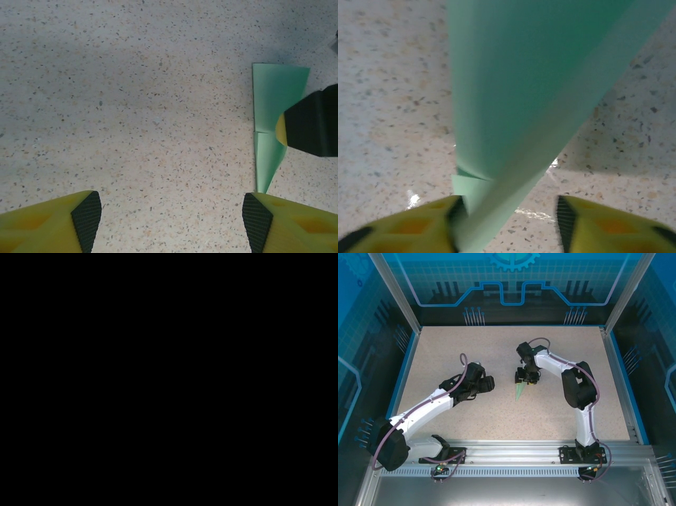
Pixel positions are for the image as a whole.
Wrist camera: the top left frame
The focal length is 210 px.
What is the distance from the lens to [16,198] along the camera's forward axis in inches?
7.35

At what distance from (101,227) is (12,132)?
127 millimetres

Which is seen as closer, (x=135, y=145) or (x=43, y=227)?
(x=43, y=227)

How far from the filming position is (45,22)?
0.219 m

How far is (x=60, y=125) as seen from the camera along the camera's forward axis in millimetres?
207

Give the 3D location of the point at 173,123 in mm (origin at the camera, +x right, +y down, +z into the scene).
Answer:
(5, -3, 240)

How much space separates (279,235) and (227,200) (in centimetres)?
19.0

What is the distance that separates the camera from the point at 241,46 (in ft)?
0.940

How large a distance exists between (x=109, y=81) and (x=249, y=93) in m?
0.182

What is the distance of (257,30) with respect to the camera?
0.985 feet

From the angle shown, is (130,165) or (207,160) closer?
(130,165)

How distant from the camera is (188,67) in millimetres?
258

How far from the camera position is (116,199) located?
210mm

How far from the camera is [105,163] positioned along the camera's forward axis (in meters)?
0.213

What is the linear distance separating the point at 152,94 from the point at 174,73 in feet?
0.128

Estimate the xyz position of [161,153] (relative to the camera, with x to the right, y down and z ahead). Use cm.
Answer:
(-0.9, 3.0, 23.1)
